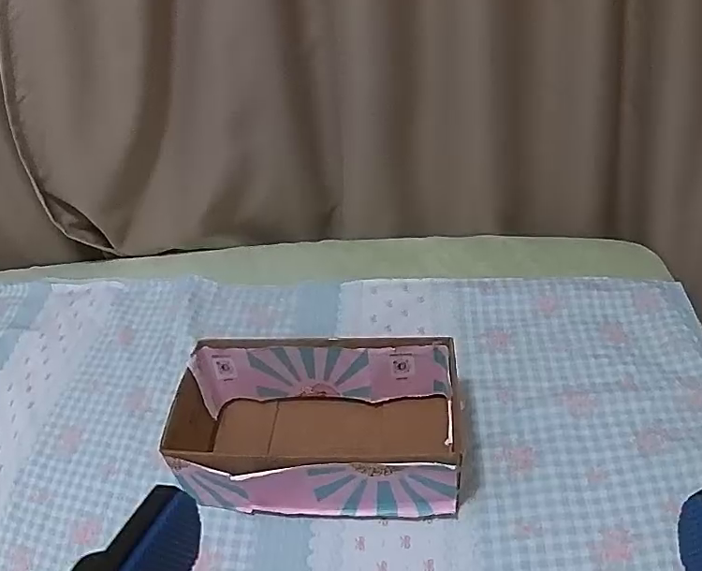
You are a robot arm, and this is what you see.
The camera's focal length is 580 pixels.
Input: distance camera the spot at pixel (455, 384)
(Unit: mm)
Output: Roughly 610 millimetres
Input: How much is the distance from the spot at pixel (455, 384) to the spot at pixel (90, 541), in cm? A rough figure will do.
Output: Roughly 47 centimetres
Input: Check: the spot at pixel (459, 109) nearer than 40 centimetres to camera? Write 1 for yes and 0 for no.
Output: 0
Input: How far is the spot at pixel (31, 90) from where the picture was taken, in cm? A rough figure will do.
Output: Roughly 88 centimetres
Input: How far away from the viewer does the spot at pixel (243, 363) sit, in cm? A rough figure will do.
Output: Roughly 71 centimetres
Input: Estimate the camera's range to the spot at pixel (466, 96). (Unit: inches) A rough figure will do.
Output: Roughly 37 inches
